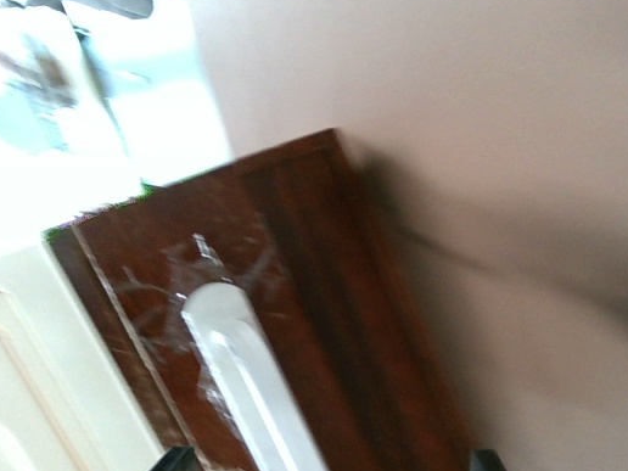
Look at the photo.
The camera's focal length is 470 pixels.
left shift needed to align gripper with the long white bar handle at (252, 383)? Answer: Yep.
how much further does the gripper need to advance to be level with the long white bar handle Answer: 120 mm.
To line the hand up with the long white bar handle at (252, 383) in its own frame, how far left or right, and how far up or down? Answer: Left: 55 mm, down: 31 mm.
